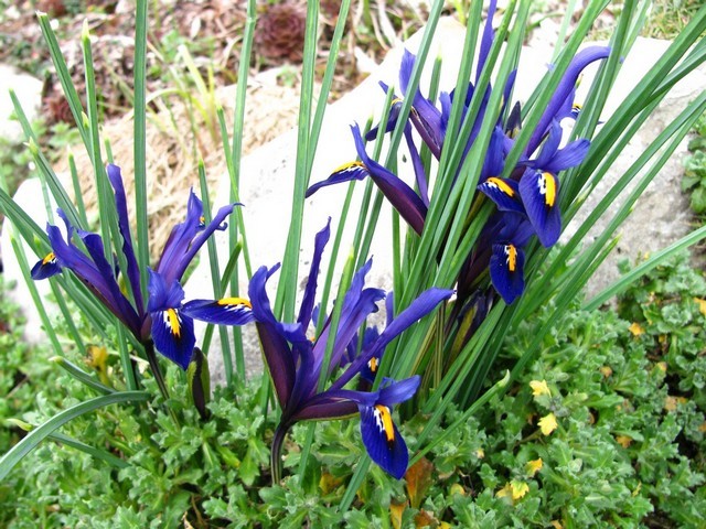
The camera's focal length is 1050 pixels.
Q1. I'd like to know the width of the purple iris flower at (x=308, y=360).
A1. 2.4 inches

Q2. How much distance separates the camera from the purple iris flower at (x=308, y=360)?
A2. 12.4 inches

